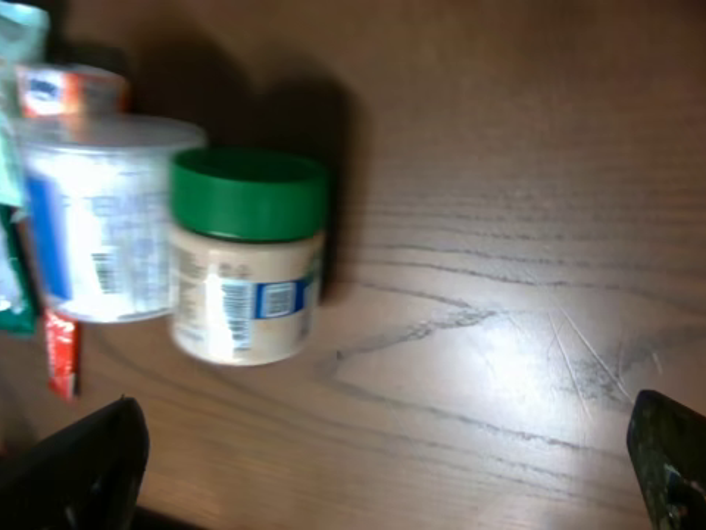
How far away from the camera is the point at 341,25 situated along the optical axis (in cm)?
20.2

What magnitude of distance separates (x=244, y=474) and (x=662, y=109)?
31.6cm

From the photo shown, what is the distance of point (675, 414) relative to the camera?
7.6 cm

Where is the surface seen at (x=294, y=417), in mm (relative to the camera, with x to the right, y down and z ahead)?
(-34, 91, 288)

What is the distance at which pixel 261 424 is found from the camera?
0.30 metres

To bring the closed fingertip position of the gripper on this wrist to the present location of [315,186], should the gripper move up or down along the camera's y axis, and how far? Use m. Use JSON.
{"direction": "up", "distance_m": 0.066}

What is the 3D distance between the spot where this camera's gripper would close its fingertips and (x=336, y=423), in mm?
189

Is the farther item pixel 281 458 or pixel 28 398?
pixel 28 398

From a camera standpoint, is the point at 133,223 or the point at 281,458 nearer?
the point at 133,223

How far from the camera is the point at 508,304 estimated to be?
8.15 inches

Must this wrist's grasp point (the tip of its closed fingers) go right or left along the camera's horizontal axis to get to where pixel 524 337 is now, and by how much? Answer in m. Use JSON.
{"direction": "right", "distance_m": 0.071}

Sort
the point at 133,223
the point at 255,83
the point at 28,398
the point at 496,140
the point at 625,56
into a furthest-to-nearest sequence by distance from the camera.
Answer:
the point at 28,398 → the point at 255,83 → the point at 133,223 → the point at 496,140 → the point at 625,56

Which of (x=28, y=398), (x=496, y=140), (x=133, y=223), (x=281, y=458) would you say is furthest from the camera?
(x=28, y=398)

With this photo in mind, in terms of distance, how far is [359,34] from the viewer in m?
0.20

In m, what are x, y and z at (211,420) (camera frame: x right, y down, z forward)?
(-0.095, 0.104, 0.325)

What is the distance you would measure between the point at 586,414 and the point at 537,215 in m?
0.09

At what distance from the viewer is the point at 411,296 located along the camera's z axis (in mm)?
228

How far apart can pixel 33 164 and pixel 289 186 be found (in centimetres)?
10.7

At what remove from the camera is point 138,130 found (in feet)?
0.74

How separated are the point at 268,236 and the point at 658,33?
155 millimetres

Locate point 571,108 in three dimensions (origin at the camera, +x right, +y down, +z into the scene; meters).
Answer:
(0.082, -0.059, 0.173)

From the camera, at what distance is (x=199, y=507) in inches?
14.34

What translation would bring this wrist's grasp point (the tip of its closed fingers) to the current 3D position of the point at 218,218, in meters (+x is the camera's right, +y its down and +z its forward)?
(-0.055, -0.052, 0.086)

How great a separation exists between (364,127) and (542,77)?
0.08 metres

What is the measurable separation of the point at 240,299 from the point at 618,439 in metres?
0.17

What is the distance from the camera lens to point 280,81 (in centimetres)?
22.3
